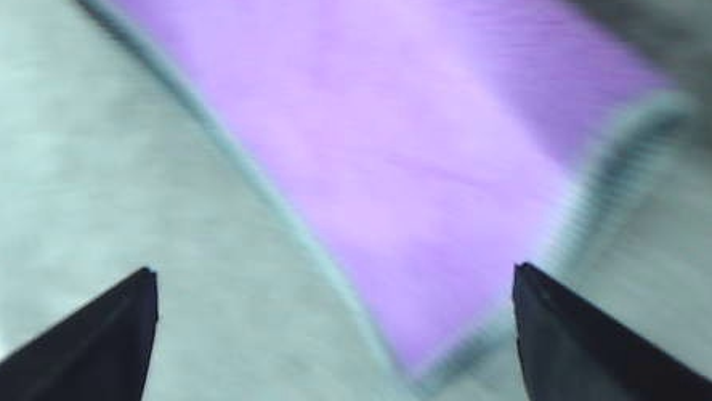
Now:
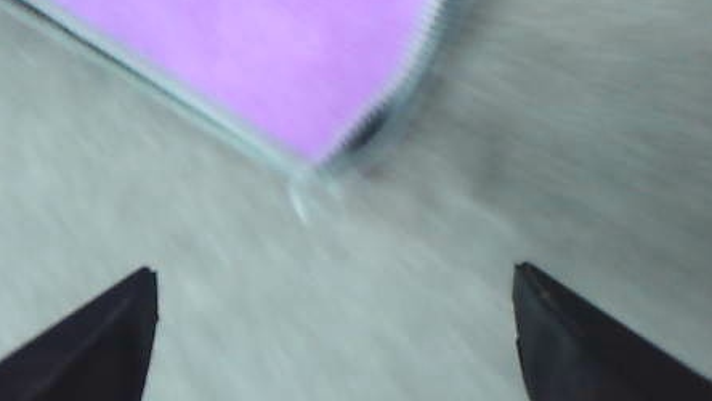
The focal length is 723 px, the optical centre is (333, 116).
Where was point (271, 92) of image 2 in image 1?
[382, 262]
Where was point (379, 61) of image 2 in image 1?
[490, 279]
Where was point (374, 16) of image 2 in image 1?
[492, 223]
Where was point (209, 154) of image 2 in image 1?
[326, 291]
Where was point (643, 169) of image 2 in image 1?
out of view
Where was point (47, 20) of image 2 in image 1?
[194, 108]
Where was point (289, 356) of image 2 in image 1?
out of view
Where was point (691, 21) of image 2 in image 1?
out of view
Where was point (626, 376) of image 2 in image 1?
on the gripper
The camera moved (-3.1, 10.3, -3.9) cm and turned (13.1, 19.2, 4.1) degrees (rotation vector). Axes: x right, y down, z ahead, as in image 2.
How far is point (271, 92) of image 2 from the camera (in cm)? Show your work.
In image 1: (382, 262)
Lens distortion: small
Corrected for the turn = (382, 262) rotated by (-13.1, -19.2, -4.1) degrees = (146, 460)
Shift in y = 460 − 92 = 368 px
Pixels from centre = 460 − 116 = 344 px
Depth = (focal length × move down − pixels from centre × move ahead) ÷ shift = (723 × 10.3 − 344 × (-3.9)) ÷ 368 = (7446.9 − (-1341.6)) ÷ 368 = 8788.5 ÷ 368 = 23.9 cm
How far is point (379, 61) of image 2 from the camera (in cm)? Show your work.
In image 1: (490, 279)
Lens distortion: small
Corrected for the turn = (490, 279) rotated by (-13.1, -19.2, -4.1) degrees = (265, 458)
Shift in y = 458 − 61 = 397 px
Pixels from centre = 458 − 116 = 342 px
Depth = (focal length × move down − pixels from centre × move ahead) ÷ shift = (723 × 10.3 − 342 × (-3.9)) ÷ 397 = (7446.9 − (-1333.8)) ÷ 397 = 8780.7 ÷ 397 = 22.1 cm
